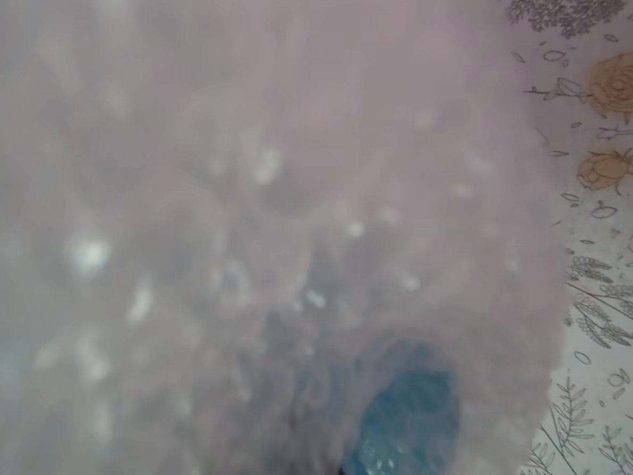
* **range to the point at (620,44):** 20.9cm
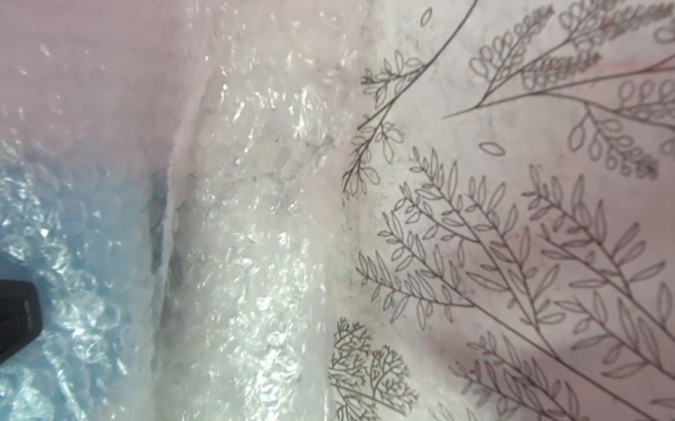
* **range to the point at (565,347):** 9.9cm
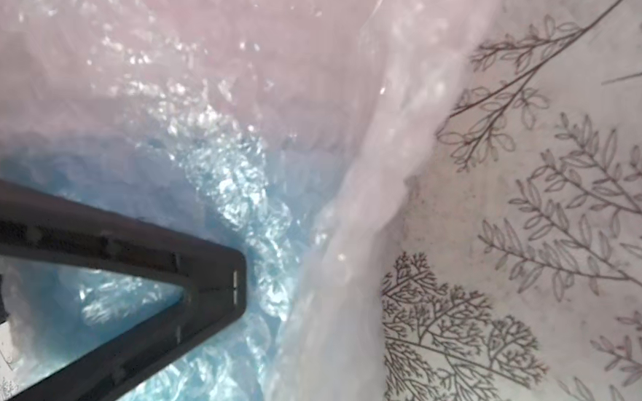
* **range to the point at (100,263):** 9.5cm
